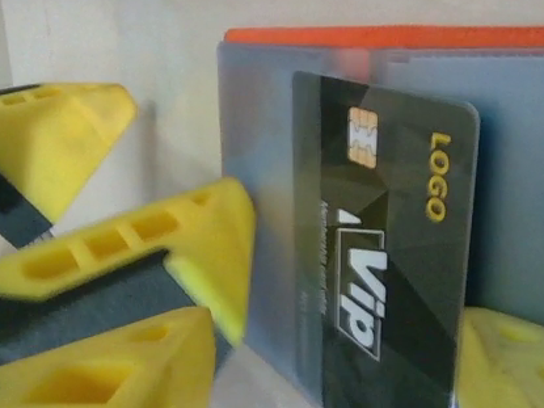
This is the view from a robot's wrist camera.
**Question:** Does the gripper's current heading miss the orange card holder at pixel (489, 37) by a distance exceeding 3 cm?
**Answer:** Yes.

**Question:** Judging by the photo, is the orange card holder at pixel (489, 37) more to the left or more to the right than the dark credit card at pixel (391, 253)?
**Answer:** Right.

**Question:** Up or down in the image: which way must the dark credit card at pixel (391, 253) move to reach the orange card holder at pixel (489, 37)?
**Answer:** Up.

